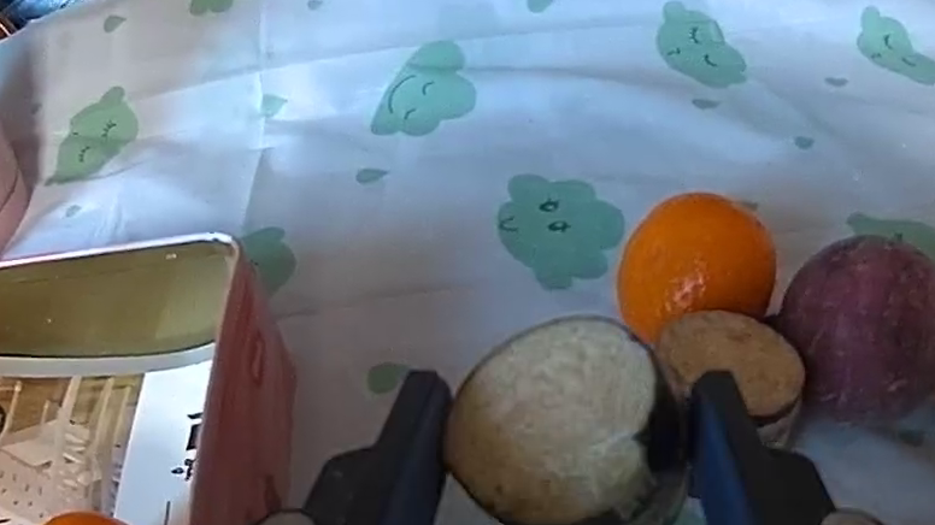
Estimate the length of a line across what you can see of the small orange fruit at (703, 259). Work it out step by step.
Real span ≈ 4.3 cm
Edge pixels: (618, 281), (771, 243)
Span in pixels = √((771 - 618)² + (281 - 243)²) = 158 px
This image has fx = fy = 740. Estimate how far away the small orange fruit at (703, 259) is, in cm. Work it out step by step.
Depth = focal length × real span / span in pixels = 740 × 4.3 / 158 = 20.1 cm
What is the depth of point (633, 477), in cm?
9.7
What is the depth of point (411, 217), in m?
0.268
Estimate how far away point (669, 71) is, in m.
0.367
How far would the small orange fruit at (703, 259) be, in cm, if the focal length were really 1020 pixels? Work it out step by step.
Depth = focal length × real span / span in pixels = 1020 × 4.3 / 158 = 27.8 cm
